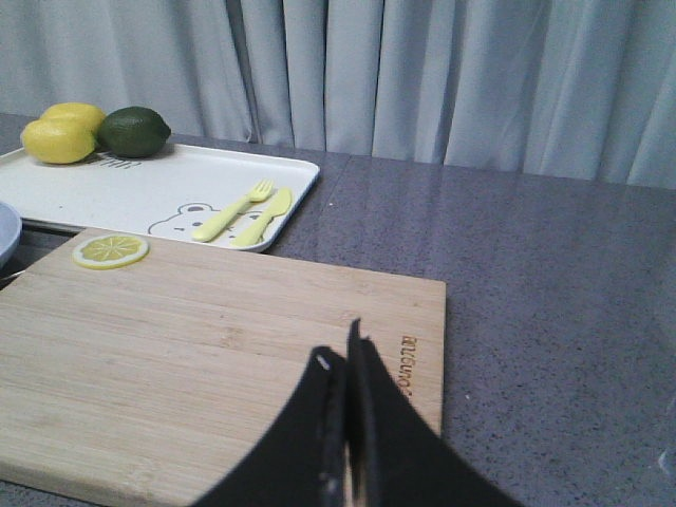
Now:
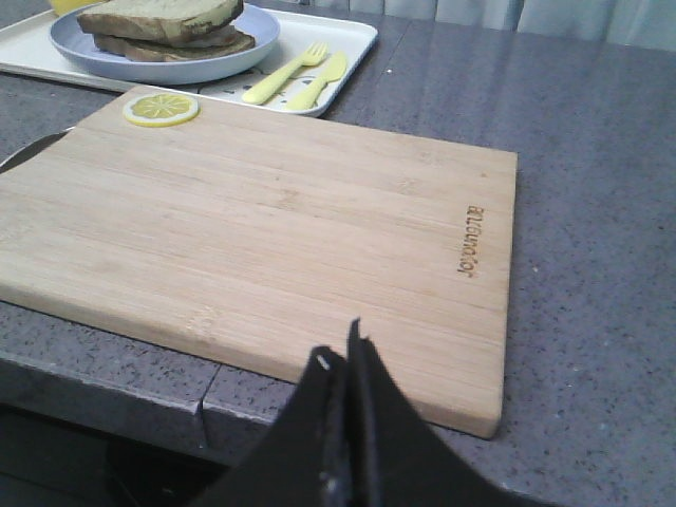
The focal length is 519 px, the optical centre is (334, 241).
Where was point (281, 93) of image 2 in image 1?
[229, 228]
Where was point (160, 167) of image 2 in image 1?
[106, 310]
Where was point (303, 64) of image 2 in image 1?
[251, 200]
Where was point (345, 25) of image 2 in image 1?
[290, 163]
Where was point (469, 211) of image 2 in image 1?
[403, 342]
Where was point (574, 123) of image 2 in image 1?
[497, 249]
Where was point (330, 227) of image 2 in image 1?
[271, 365]
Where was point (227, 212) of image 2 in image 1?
[171, 355]
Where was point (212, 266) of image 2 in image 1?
[153, 414]
